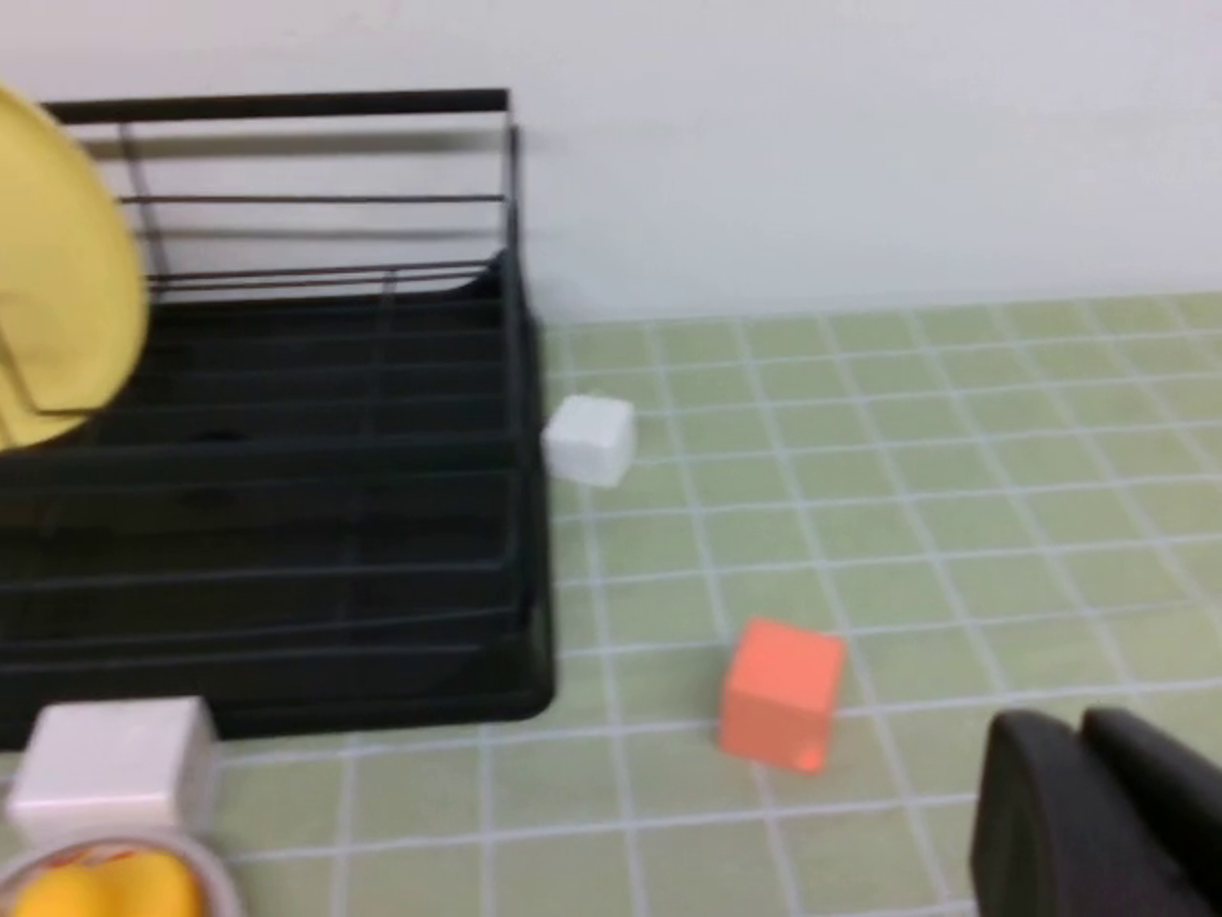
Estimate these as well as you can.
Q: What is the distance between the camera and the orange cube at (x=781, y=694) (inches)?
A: The camera is 15.2 in from the orange cube at (x=781, y=694).
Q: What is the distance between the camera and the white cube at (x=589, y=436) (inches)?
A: The camera is 20.4 in from the white cube at (x=589, y=436).
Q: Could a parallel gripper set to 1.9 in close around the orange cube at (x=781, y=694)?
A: Yes
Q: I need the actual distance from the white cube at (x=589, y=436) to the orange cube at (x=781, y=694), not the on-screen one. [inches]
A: Roughly 6.8 in.
